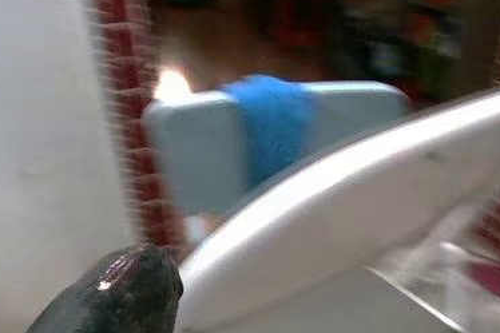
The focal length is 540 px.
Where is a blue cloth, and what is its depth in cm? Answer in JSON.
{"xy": [277, 107], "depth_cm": 76.8}
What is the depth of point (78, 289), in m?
0.08
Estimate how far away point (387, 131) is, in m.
0.35
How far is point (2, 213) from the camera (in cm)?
90.9
